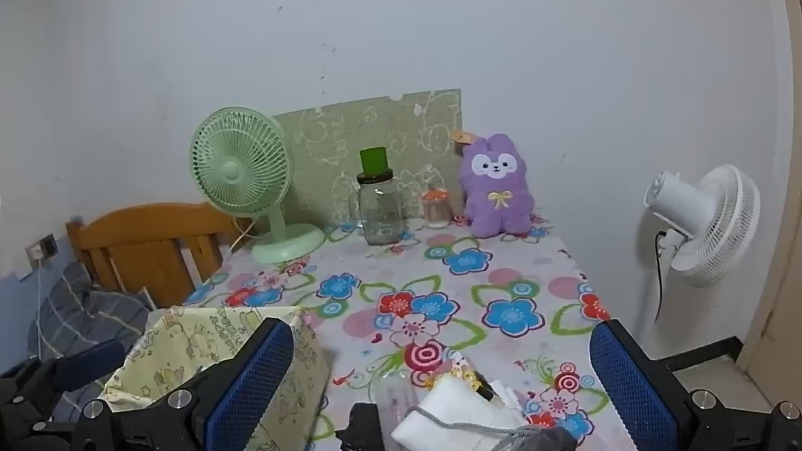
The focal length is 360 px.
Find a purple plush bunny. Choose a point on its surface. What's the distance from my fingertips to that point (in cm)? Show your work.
Where the fingertips would meet: at (443, 318), depth ≈ 12.9 cm
Purple plush bunny: at (500, 203), depth ≈ 67.8 cm
Forward = object depth - fingertip depth = 67.8 - 12.9 = 54.9 cm
Right of the fingertips ≈ 11.2 cm
Down from the fingertips ≈ -6.8 cm
Distance = √(forward² + right² + down²) = √(54.9² + 11.2² + (-6.8)²) = 56.4 cm
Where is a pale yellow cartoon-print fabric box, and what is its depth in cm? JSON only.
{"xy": [186, 339], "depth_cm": 34.7}
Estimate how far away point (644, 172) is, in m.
0.80
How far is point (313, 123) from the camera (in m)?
0.77
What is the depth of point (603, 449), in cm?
24.4
